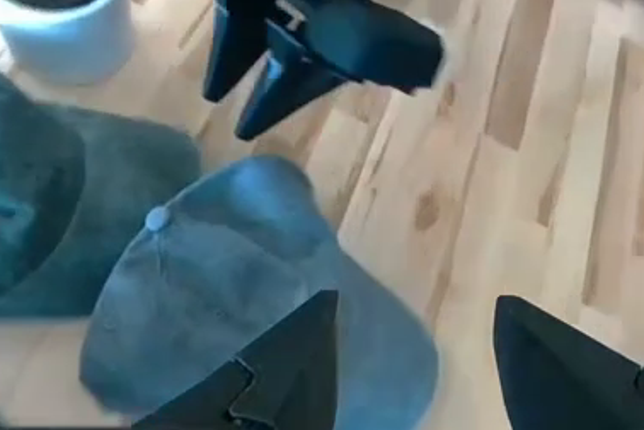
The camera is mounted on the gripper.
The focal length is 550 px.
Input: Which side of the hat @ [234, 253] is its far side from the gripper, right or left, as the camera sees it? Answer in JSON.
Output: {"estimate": "left"}
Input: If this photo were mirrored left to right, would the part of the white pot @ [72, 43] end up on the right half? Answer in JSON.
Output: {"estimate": "yes"}
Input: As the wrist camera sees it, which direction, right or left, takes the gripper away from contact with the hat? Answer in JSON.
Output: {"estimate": "right"}
